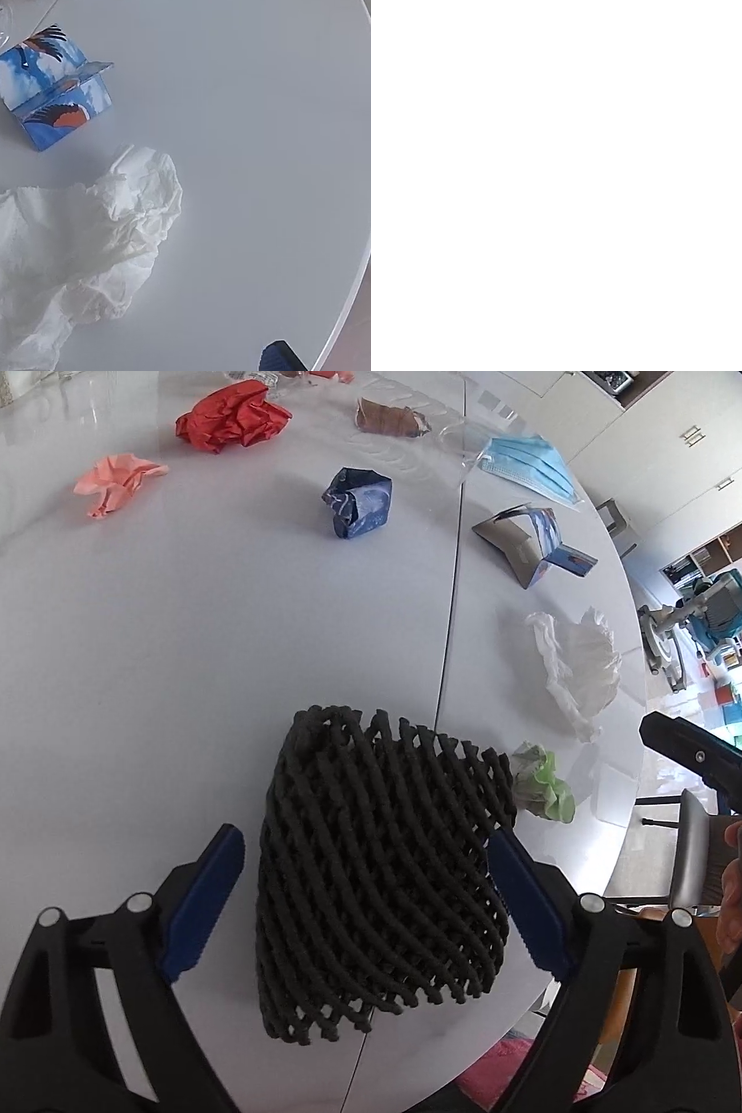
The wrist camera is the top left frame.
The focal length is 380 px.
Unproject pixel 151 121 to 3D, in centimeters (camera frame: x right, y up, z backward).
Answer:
(-1.8, 3.5, -20.6)

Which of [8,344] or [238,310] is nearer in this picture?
[8,344]

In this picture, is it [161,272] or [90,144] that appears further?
[90,144]

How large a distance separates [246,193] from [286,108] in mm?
62

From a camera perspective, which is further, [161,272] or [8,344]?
[161,272]

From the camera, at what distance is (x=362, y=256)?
173 mm

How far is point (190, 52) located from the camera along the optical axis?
23.2cm

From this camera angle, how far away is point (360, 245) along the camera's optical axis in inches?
6.87

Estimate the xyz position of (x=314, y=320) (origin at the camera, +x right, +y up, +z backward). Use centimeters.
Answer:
(6.0, -5.8, -15.8)

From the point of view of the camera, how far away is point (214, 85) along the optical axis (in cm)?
21.9

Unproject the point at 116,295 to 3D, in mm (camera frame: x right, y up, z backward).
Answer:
(-27, -43, -144)

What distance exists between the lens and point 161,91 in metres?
0.217

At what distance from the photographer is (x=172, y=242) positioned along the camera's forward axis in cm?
17.5

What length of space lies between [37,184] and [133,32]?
0.125 metres

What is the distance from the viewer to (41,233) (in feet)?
0.567

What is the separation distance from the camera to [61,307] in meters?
0.139

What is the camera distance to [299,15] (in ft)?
0.834

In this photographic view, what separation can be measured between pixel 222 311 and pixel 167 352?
1.17 inches

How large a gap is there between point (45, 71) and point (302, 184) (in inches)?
5.58

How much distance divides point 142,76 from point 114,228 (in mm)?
112

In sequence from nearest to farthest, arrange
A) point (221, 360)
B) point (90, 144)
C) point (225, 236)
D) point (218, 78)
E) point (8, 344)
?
point (8, 344) → point (221, 360) → point (225, 236) → point (90, 144) → point (218, 78)

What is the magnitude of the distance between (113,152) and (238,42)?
0.373ft

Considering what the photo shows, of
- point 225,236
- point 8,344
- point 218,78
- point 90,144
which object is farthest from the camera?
point 218,78
